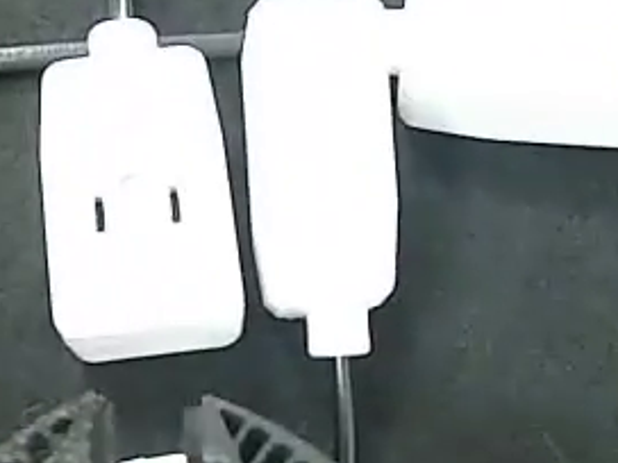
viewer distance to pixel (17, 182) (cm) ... 18.1
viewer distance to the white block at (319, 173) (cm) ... 15.8
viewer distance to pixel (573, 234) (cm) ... 18.6
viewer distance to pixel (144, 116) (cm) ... 16.4
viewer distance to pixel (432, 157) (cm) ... 18.8
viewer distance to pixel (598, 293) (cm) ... 18.4
